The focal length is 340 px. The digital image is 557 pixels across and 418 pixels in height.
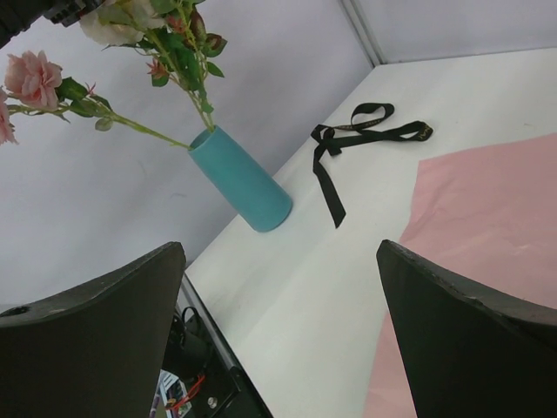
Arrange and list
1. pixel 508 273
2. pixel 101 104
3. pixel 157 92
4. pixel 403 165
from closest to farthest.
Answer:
pixel 508 273, pixel 101 104, pixel 403 165, pixel 157 92

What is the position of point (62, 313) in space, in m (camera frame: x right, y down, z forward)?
(-0.048, 0.022, 0.073)

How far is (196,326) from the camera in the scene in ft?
1.98

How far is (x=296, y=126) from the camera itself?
0.85 metres

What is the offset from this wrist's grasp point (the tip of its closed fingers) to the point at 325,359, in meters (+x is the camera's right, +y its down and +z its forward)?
(0.055, 0.168, 0.276)

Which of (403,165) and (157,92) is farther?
(157,92)

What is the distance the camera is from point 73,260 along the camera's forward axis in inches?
27.53

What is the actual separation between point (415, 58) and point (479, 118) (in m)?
0.34

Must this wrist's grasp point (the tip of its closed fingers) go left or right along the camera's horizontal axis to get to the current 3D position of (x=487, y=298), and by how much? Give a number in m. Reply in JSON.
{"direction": "right", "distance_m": 0.052}

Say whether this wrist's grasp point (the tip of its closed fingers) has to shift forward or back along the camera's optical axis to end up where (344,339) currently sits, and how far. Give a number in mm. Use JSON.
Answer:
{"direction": "forward", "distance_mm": 278}

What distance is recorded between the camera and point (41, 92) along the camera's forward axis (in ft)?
1.42

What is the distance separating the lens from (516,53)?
1.943 ft

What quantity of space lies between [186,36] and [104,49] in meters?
0.27

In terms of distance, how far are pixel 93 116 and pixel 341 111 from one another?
54.5 centimetres

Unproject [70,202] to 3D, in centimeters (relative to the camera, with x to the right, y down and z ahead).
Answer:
(-41.8, -1.8, 66.6)

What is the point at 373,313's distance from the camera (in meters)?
0.43

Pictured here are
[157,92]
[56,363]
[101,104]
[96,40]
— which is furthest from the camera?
[157,92]

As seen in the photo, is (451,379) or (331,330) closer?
(451,379)

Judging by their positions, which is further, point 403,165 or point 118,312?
point 403,165

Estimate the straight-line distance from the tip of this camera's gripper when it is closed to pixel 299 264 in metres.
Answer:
0.42

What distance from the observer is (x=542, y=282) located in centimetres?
33.6

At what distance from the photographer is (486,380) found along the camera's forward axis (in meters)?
0.07

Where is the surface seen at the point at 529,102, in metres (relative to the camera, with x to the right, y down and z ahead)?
(0.369, -0.163, 0.502)

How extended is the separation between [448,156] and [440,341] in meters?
0.50

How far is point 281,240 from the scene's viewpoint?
0.63 metres

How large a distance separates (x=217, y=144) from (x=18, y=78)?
0.893 ft
